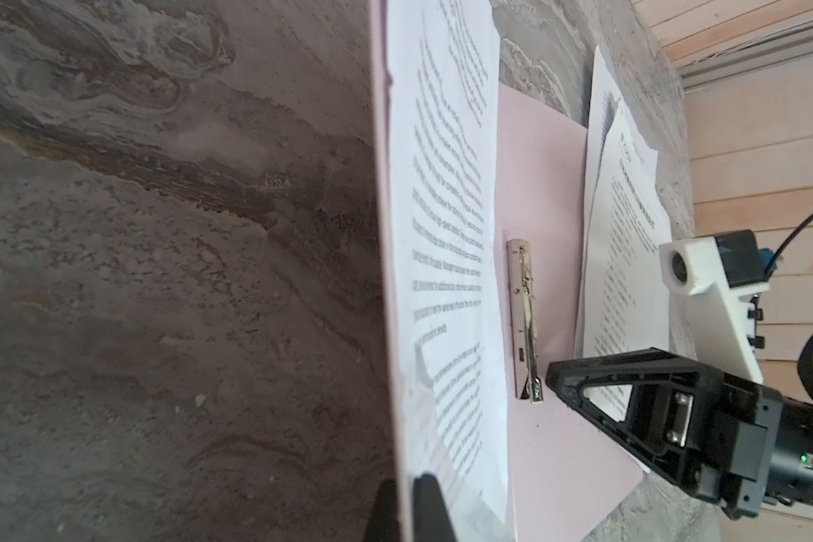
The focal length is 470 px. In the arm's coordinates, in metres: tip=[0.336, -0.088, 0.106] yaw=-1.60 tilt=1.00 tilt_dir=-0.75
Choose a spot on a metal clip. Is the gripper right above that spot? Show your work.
Metal clip: pixel (516, 248)
Going straight down, the gripper lands at: (196, 443)
Error right in the image ≈ 0.201 m
Error up in the image ≈ 0.089 m
Image right, in the arm's axes = (cos(yaw), sin(yaw)) = (cos(-1.60), sin(-1.60)) = (-0.029, -1.000)
Image up, in the arm's axes = (-sin(yaw), cos(yaw)) = (1.000, -0.029)
Move = error right × image right + error up × image up = 0.201 × (-0.029, -1.000) + 0.089 × (1.000, -0.029) = (0.083, -0.204) m
Goal = tip + move = (0.336, -0.088) + (0.083, -0.204) = (0.419, -0.292) m
Length of the move = √(0.083² + (-0.204)²) = 0.220 m
Lined up (within 0.02 m)? 0.220 ≥ 0.02, so no
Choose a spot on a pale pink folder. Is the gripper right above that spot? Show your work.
Pale pink folder: pixel (572, 474)
Going straight down, the gripper lands at: (196, 443)
Error right in the image ≈ 0.289 m
Error up in the image ≈ -0.058 m
Image right, in the arm's axes = (cos(yaw), sin(yaw)) = (cos(-1.60), sin(-1.60)) = (-0.029, -1.000)
Image up, in the arm's axes = (-sin(yaw), cos(yaw)) = (1.000, -0.029)
Move = error right × image right + error up × image up = 0.289 × (-0.029, -1.000) + (-0.058) × (1.000, -0.029) = (-0.066, -0.287) m
Goal = tip + move = (0.336, -0.088) + (-0.066, -0.287) = (0.270, -0.375) m
Length of the move = √((-0.066)² + (-0.287)²) = 0.294 m
Lined up (within 0.02 m)? 0.294 ≥ 0.02, so no
